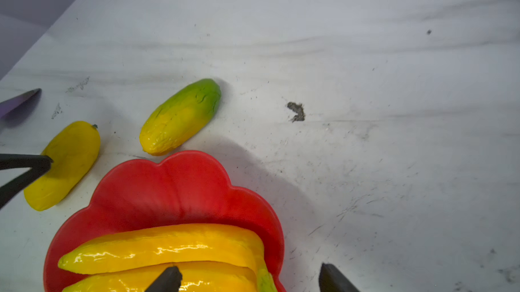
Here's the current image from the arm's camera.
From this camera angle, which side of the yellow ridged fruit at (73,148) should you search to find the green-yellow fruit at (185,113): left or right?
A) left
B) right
B
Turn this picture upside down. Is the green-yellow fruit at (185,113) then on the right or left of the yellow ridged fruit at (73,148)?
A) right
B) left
B
